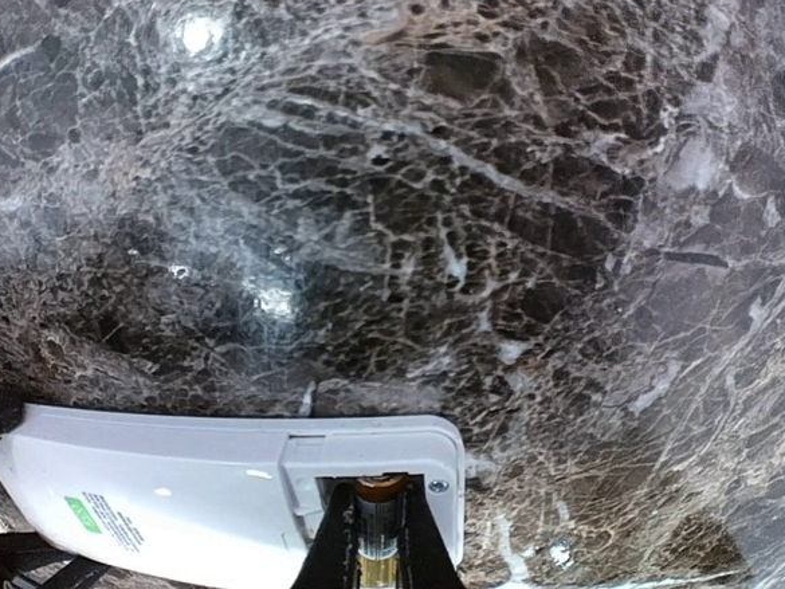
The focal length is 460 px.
How close are the fingertips to the battery at 380,536, distance-wise? [metres] Just the number.
Answer:
0.008
